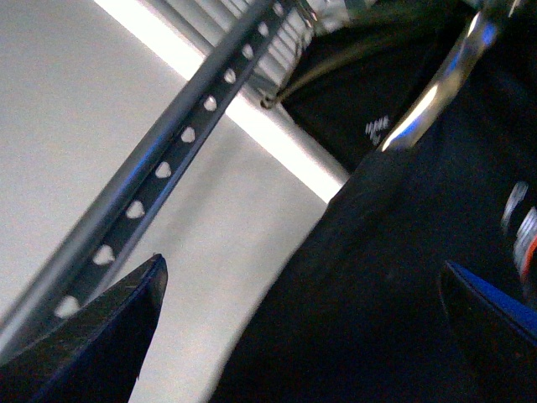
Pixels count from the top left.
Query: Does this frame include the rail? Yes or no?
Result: yes
